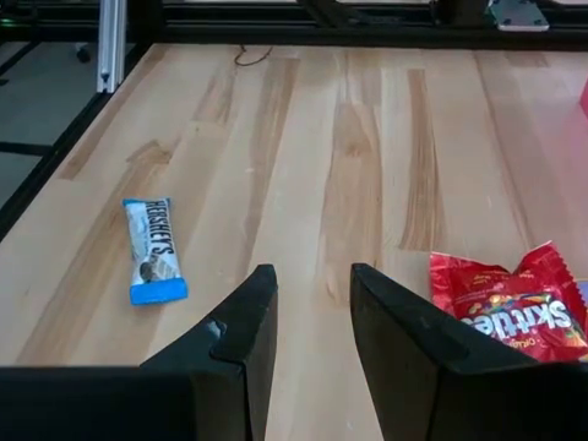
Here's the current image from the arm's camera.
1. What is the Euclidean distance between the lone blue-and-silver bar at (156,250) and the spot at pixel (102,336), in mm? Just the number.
60
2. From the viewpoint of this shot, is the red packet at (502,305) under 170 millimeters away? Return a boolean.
false
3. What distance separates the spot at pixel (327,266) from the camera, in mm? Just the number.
262
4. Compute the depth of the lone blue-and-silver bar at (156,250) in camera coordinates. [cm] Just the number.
25.6
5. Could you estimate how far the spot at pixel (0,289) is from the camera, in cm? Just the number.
25.7
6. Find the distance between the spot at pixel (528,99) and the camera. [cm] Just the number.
37.4
